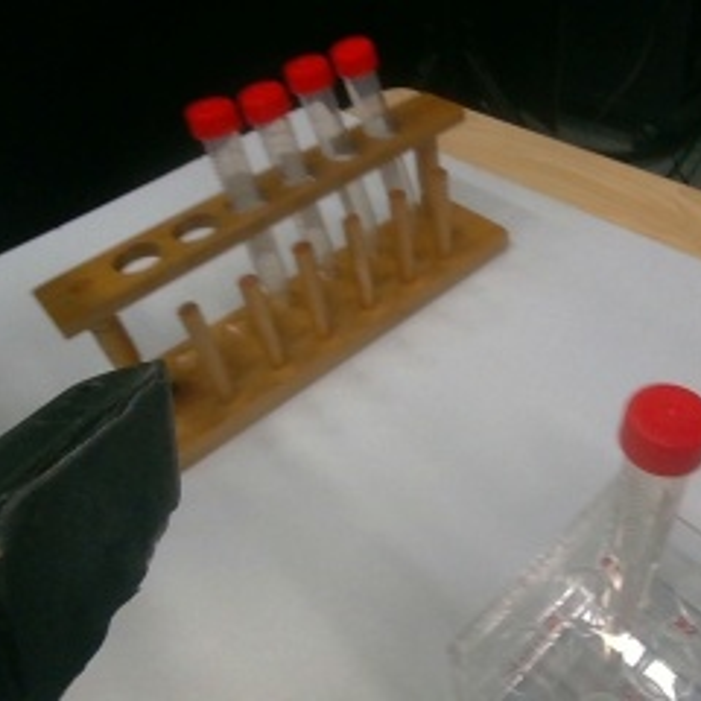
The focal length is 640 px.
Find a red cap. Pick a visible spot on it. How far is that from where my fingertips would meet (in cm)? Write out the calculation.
Where the fingertips would meet: pixel (469, 398), depth ~ 11.2 cm
Red cap: pixel (667, 416), depth ~ 14.8 cm
Ahead = object depth - fingertip depth = 14.8 - 11.2 = 3.6 cm
Right of the fingertips ~ 4.9 cm
Down from the fingertips ~ 0.7 cm
Total distance = sqrt(ahead**2 + right**2 + down**2) = sqrt(3.6**2 + 4.9**2 + 0.7**2) = 6.1 cm
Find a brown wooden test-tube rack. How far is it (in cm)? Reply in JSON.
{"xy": [249, 357], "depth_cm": 33.3}
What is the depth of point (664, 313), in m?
0.347
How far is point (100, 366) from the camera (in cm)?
36.4
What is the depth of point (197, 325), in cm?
27.9
